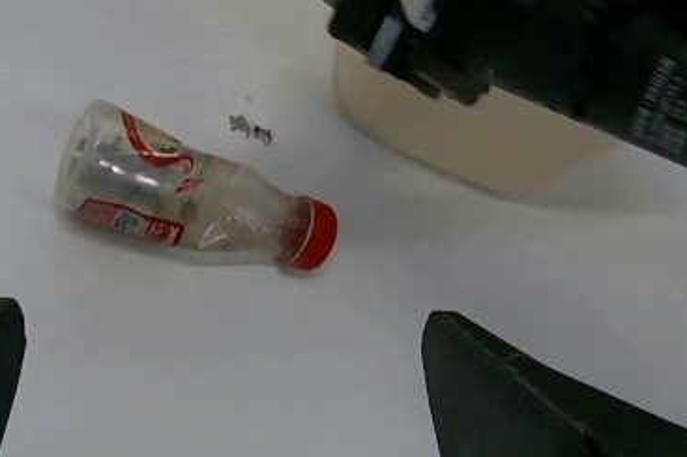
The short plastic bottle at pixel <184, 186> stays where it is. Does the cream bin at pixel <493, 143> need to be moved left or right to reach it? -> Left.
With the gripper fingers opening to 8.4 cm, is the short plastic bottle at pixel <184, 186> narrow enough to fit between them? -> Yes.
